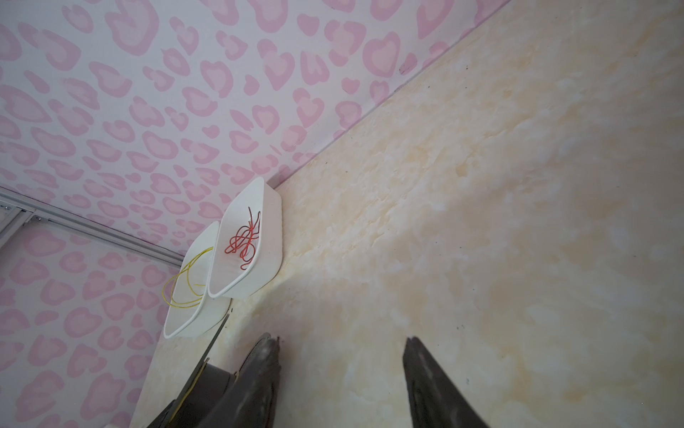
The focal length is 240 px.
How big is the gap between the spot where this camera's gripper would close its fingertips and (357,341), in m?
0.221

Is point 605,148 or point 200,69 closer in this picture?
point 605,148

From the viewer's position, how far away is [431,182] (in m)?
0.327

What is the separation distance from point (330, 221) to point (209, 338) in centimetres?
36.4

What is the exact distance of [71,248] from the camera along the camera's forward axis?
68.1cm

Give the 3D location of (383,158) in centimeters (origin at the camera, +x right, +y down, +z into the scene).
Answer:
(7.4, -9.2, 41.2)

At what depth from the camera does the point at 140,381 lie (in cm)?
68.2

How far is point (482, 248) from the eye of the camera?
25.0cm

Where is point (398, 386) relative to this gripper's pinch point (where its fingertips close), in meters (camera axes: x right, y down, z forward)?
(0.061, 0.112, 0.150)

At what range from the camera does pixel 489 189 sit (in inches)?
10.76

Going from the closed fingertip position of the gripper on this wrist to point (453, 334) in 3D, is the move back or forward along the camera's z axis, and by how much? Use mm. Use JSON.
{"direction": "forward", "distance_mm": 139}

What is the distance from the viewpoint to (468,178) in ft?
0.970

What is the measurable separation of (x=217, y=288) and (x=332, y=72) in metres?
0.464

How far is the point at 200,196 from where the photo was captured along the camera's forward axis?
26.88 inches

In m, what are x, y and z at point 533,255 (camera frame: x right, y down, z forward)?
(0.179, 0.035, 0.220)

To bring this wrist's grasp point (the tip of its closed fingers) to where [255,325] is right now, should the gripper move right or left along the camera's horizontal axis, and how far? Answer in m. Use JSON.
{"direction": "left", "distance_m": 0.150}

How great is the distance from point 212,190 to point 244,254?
22.9 centimetres

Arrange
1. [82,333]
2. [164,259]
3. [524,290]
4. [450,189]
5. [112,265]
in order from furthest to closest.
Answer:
[164,259]
[112,265]
[82,333]
[450,189]
[524,290]

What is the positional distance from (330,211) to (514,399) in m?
0.328

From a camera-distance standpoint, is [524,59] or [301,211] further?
[301,211]

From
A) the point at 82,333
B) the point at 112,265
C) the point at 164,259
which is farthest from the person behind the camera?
the point at 164,259

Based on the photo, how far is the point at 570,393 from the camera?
0.172m

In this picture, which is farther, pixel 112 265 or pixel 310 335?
pixel 112 265

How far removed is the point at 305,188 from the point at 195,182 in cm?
33.4

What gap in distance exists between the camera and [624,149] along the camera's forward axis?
0.698 ft

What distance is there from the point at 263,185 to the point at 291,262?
0.176 meters

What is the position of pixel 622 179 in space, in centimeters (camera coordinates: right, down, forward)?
(24.2, -2.9, 20.5)
